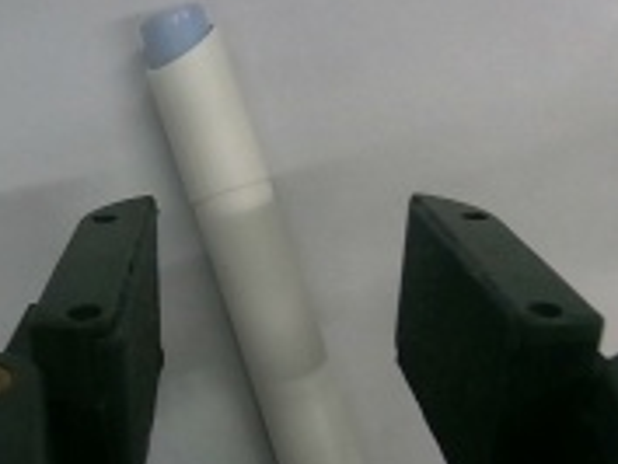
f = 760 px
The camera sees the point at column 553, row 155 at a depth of 14.3 cm.
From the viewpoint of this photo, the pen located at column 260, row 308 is 11.8 cm away.
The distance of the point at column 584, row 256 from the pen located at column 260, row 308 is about 6.3 cm.
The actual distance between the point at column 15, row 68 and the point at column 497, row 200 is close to 8.5 cm.
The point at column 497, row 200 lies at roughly 14.0 cm from the camera.
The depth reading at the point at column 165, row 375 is 12.2 cm.
